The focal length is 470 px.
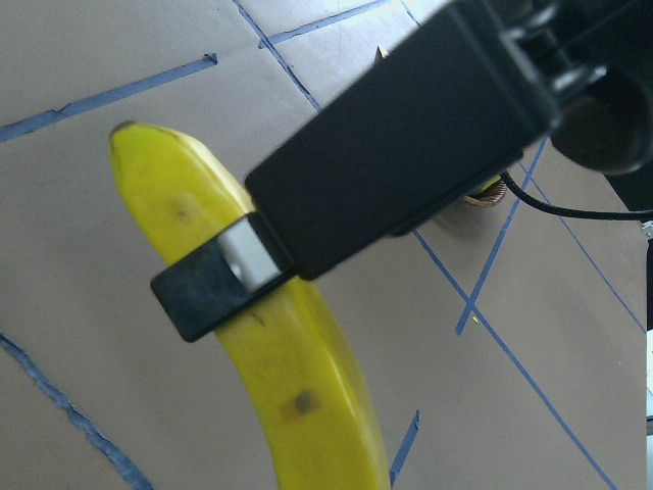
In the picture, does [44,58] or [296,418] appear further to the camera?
[44,58]

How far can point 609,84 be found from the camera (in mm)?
111

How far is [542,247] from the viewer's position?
0.78m

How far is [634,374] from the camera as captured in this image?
2.647 feet

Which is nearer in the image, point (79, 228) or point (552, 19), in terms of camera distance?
point (552, 19)

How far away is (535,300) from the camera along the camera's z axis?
693 mm

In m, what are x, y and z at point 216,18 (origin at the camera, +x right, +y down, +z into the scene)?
(-0.118, -0.244, 0.506)

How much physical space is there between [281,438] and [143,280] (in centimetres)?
25.1

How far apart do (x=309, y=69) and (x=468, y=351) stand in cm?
38.3

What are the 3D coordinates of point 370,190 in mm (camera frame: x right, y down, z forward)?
(8, -11, 89)

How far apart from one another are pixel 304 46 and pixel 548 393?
0.54 metres

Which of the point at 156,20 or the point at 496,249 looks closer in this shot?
the point at 156,20

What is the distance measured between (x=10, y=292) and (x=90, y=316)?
0.05 metres

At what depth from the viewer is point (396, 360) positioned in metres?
0.47

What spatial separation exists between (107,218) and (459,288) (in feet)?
1.35

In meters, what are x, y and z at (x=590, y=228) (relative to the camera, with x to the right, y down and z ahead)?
(0.535, -0.040, 0.963)

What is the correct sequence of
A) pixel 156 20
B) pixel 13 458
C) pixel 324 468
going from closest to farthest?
pixel 324 468
pixel 13 458
pixel 156 20

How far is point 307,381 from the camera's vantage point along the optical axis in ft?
0.39

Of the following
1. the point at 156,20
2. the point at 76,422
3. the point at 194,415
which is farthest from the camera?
the point at 156,20

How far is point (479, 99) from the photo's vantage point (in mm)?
80

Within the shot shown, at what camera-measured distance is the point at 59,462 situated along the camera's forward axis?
0.27 metres

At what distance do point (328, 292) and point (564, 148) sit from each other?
0.32m

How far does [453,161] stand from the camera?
0.08 metres
